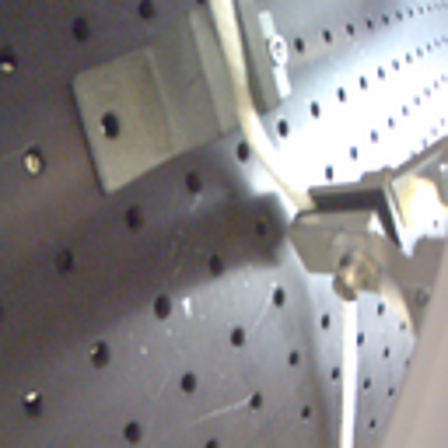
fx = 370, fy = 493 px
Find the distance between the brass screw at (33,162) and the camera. roughly 11 cm
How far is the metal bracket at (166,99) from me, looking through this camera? roughly 12 cm
